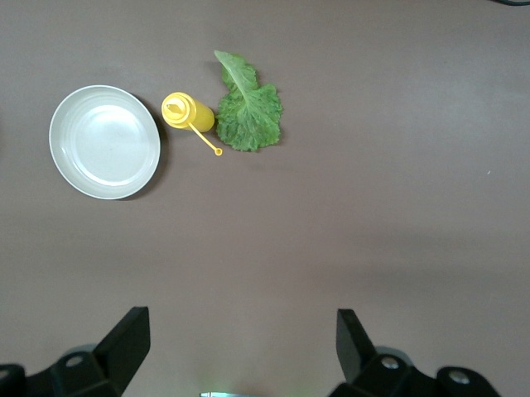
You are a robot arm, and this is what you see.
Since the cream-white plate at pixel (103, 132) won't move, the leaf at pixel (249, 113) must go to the left in the image to meet it.
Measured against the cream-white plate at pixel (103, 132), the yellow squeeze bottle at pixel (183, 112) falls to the right in the image.
